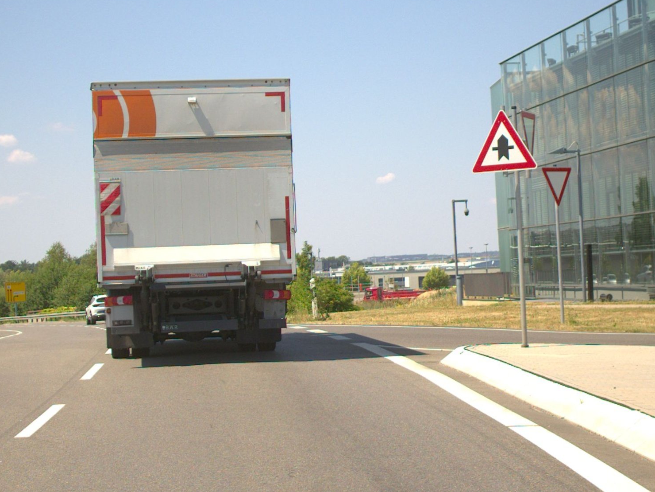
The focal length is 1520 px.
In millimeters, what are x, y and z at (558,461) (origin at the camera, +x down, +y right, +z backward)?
(1404, 1518, -9982)

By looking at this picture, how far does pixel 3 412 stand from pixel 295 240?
17.6 ft

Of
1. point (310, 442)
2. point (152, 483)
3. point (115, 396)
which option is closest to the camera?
point (152, 483)

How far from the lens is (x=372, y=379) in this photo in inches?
659

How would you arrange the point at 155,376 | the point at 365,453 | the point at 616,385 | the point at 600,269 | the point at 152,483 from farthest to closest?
the point at 600,269 → the point at 155,376 → the point at 616,385 → the point at 365,453 → the point at 152,483

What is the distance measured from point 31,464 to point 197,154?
341 inches

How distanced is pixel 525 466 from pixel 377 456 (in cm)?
116

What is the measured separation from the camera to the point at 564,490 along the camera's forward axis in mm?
8949

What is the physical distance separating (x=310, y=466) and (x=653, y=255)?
3790 cm

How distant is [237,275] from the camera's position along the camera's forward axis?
19.0m

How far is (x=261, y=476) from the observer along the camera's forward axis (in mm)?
9709

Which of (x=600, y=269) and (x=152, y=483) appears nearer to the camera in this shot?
(x=152, y=483)

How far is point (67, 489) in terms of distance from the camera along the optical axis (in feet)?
31.3

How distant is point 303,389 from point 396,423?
3.37 m

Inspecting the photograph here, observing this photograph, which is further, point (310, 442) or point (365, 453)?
point (310, 442)

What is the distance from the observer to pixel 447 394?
14.8m

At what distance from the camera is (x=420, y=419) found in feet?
41.5

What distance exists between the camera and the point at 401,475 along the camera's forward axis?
957cm

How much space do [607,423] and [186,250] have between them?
855 centimetres

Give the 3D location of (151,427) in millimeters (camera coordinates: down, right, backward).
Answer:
(1503, -1470, -12661)

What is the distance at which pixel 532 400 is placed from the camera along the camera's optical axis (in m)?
13.9

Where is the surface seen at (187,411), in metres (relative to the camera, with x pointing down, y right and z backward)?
(1.51, -1.29, -13.97)

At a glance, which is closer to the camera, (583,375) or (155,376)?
(583,375)
